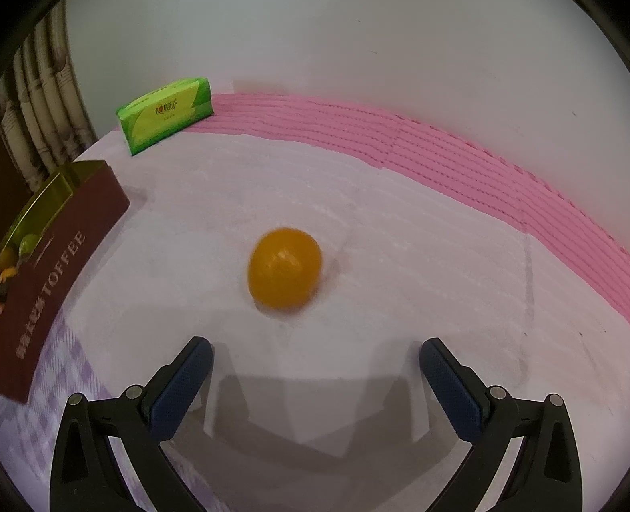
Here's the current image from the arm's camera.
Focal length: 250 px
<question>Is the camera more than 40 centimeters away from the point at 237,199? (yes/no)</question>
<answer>no</answer>
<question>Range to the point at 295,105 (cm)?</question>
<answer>I'd estimate 29.6 centimeters.</answer>
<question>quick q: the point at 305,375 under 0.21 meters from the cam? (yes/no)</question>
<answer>yes</answer>
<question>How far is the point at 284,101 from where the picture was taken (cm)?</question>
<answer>Estimated at 30.9 centimeters.</answer>
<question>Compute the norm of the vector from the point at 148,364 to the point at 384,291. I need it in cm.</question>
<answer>The distance is about 13.6 centimeters.</answer>
